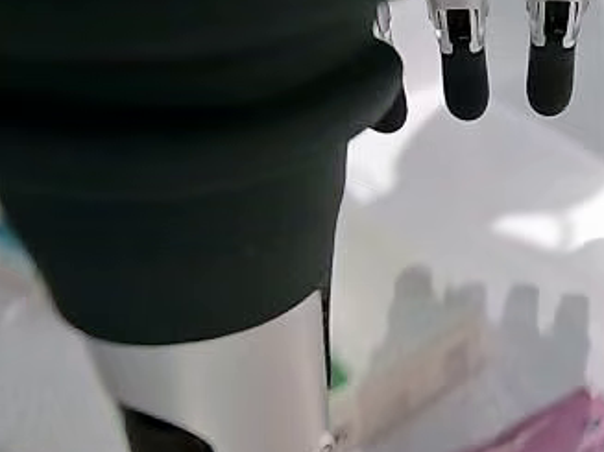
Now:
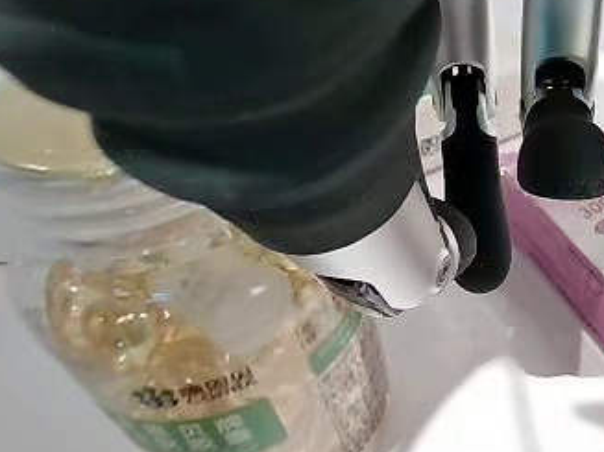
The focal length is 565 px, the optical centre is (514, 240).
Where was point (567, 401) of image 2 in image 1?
out of view
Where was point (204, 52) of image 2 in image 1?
on the gripper
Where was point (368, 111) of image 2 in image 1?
on the gripper
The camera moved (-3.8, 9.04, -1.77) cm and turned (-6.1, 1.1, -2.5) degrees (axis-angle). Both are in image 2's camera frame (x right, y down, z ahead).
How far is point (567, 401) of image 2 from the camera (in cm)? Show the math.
Same point in image 1: out of view, so can't triangulate
Depth by eye ≈ 17.4 cm
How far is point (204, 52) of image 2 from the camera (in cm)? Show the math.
Same point in image 1: it moves with the camera, so can't triangulate
Depth by eye ≈ 4.3 cm
